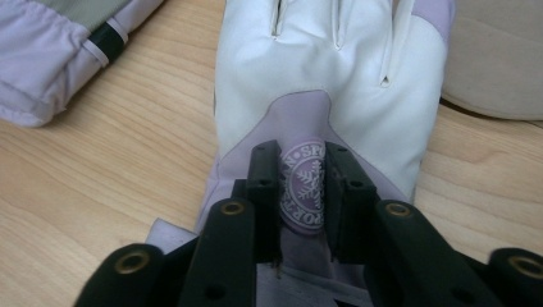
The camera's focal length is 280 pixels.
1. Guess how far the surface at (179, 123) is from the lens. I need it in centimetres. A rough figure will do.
16 centimetres
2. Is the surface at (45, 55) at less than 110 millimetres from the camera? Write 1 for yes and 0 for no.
0
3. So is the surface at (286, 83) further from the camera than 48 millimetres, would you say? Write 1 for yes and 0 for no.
1
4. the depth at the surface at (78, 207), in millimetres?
148 millimetres
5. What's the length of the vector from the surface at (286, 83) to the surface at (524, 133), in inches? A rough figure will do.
5 inches
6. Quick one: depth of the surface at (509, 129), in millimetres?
149 millimetres
